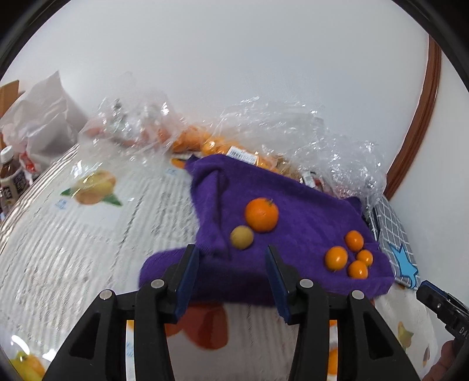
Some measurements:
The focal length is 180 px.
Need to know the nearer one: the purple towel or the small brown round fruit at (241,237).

small brown round fruit

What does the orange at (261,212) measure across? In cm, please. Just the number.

4.2

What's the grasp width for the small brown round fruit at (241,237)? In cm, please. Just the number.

2.6

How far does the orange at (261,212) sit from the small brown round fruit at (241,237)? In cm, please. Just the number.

4.3

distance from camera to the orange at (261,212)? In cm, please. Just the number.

20.9

